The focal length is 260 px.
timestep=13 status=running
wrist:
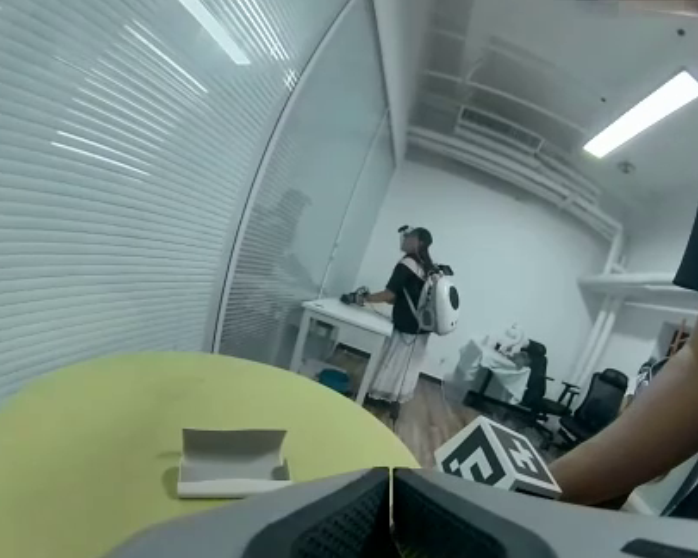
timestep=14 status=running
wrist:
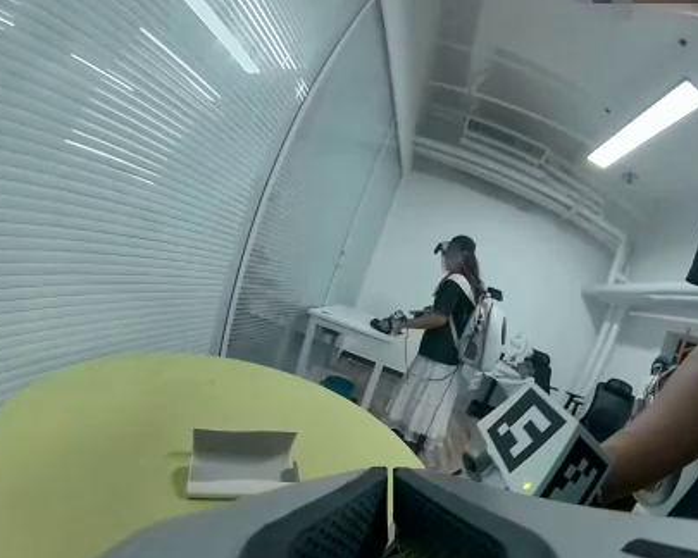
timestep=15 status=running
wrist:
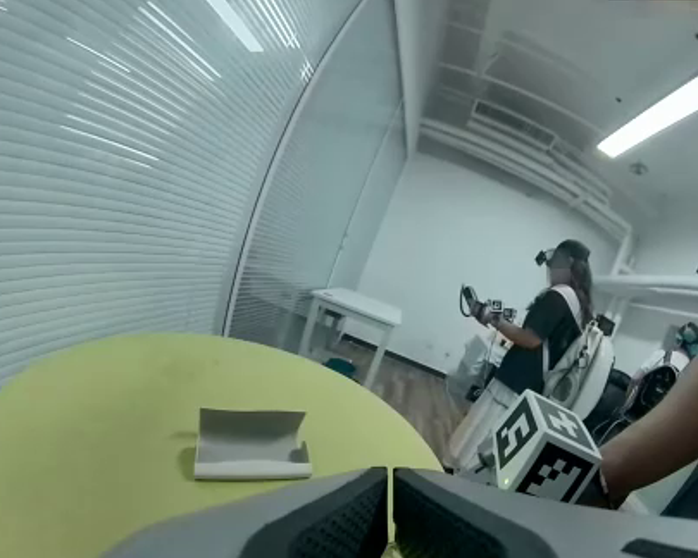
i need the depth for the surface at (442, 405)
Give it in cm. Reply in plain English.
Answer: Roughly 222cm from the viewpoint.
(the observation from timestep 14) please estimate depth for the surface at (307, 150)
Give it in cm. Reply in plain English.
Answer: 113cm, roughly.
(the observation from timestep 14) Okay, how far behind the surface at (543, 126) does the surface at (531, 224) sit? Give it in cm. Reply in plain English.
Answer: 55cm more distance.
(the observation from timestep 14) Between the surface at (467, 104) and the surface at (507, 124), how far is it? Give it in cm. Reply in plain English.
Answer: 47cm
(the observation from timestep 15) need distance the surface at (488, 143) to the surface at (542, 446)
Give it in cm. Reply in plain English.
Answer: Estimated: 301cm.
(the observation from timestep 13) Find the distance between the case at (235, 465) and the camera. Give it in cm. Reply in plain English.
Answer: It's 33cm away.
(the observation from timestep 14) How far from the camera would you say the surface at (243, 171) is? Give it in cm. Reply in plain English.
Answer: 84cm, roughly.
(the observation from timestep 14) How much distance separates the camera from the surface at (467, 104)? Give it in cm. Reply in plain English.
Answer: It's 243cm away.
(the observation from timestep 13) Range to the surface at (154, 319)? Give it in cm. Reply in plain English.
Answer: 69cm, roughly.
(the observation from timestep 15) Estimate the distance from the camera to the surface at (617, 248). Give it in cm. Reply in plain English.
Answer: Maybe 231cm.
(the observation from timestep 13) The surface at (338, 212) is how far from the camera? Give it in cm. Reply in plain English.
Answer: About 184cm from the camera.
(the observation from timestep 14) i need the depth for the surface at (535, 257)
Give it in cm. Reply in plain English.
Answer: That's 264cm.
